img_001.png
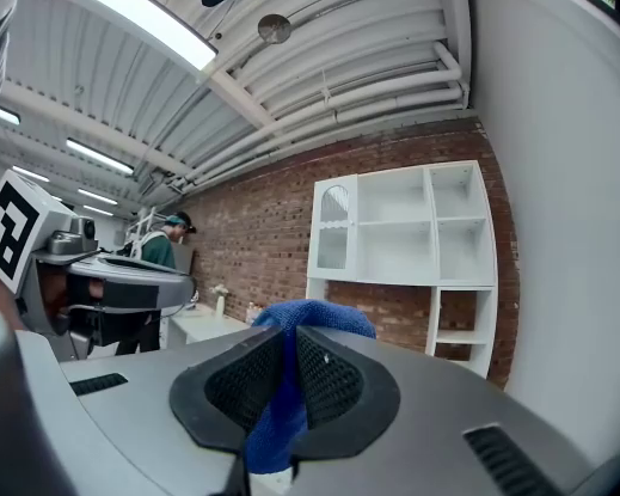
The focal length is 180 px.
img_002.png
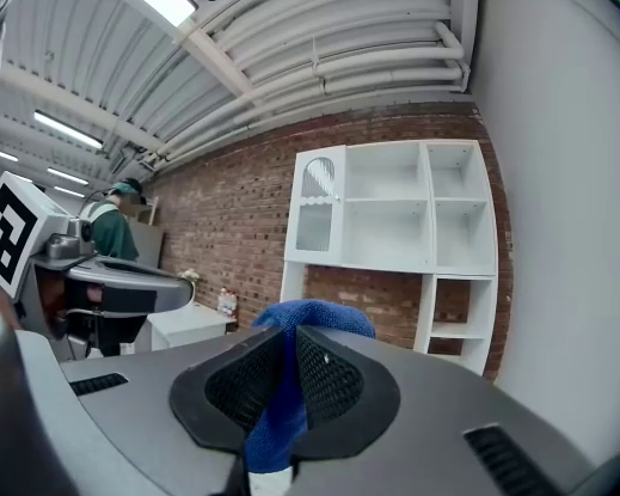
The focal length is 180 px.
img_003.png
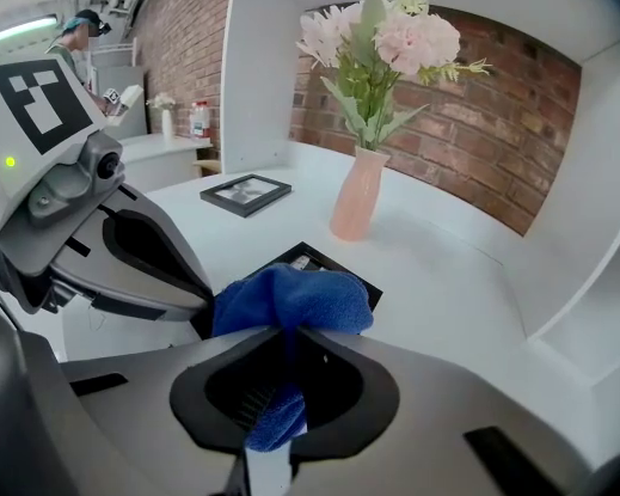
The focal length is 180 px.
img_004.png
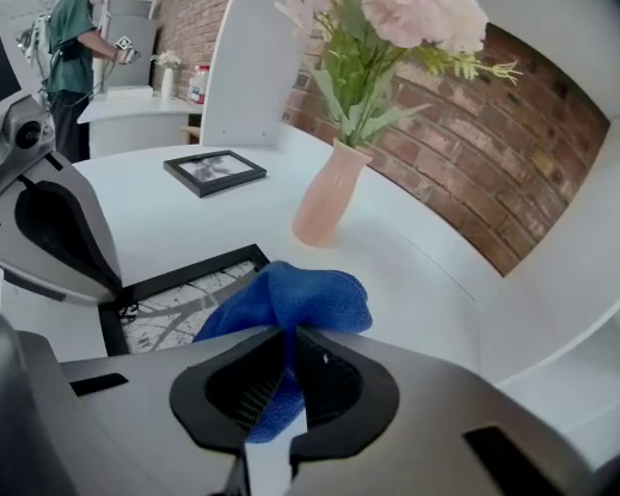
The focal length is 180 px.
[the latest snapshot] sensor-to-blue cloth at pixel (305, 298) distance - 11 cm
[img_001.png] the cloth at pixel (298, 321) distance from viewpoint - 11 cm
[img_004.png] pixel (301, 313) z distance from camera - 11 cm
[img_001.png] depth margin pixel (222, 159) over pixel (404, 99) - 86 cm
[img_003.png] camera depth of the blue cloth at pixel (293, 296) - 11 cm
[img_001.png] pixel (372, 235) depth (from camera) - 118 cm
